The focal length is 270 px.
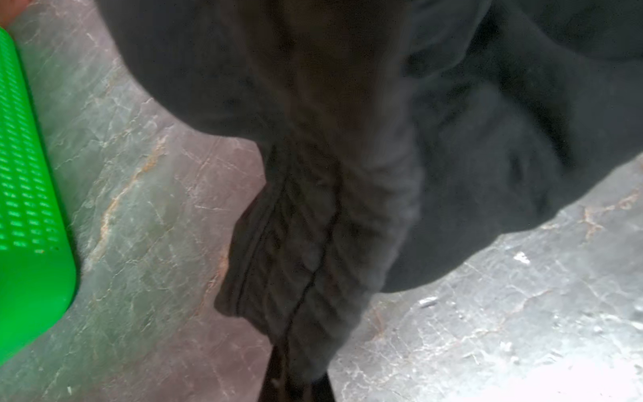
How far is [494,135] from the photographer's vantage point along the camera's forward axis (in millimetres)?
136

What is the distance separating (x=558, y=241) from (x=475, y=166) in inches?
2.04

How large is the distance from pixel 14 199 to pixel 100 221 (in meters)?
0.051

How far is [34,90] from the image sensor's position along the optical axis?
0.789 feet

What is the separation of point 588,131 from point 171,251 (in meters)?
0.237

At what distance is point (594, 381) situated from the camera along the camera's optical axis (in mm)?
131

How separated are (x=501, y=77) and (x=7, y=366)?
39.7 cm

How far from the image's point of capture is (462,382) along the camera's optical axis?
0.140 meters

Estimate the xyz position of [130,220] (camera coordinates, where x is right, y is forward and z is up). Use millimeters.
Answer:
(-148, 194, -14)

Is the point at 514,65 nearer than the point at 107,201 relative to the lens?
Yes

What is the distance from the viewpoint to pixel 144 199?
0.194m

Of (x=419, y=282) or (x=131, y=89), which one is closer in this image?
(x=419, y=282)

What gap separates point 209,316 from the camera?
0.557 feet

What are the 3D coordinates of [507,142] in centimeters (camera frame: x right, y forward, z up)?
(8.6, 13.6, 2.6)

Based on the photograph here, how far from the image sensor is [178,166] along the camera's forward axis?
7.55 inches

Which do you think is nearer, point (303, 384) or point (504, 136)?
point (303, 384)

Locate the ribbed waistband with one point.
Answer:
[308, 244]

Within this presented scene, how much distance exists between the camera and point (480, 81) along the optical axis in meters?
0.137
